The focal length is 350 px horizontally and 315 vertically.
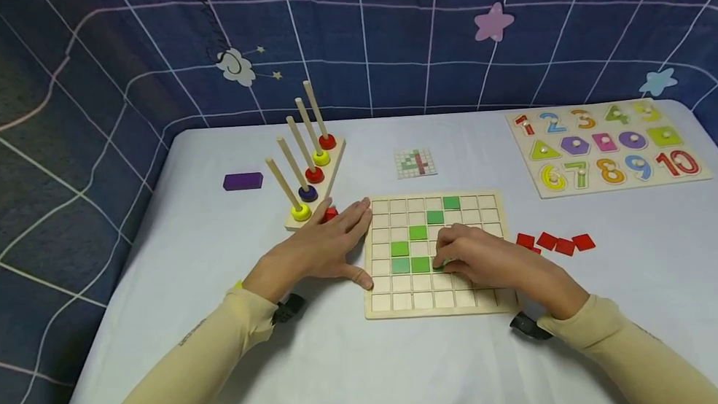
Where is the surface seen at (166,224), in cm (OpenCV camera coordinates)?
(-30.9, 4.2, 62.1)

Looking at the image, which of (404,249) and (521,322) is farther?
(404,249)

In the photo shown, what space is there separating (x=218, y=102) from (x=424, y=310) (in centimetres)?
57.4

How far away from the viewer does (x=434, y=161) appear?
2.067 feet

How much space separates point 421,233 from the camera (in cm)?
53.9

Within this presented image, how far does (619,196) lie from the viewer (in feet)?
1.72

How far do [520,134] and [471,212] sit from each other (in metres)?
0.22

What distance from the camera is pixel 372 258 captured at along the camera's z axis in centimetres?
52.6

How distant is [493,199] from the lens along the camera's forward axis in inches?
21.90

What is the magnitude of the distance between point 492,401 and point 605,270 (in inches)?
10.18

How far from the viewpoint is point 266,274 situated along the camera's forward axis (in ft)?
1.38

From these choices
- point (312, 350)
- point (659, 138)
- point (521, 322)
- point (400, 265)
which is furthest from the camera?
point (659, 138)

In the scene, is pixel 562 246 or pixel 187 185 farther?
pixel 187 185

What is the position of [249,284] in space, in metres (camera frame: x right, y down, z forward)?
(-0.124, 0.105, 0.419)

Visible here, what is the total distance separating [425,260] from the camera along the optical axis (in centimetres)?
51.2

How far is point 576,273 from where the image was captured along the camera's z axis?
0.46 meters

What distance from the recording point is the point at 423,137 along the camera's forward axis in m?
0.68

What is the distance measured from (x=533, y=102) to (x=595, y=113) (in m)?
0.12

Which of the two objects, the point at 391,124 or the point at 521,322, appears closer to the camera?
the point at 521,322

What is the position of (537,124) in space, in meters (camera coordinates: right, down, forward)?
(0.337, -0.164, 0.637)

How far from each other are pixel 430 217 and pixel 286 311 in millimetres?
263

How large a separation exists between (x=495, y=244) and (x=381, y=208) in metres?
0.23

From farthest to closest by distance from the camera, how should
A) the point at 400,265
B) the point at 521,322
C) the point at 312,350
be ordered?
1. the point at 400,265
2. the point at 312,350
3. the point at 521,322
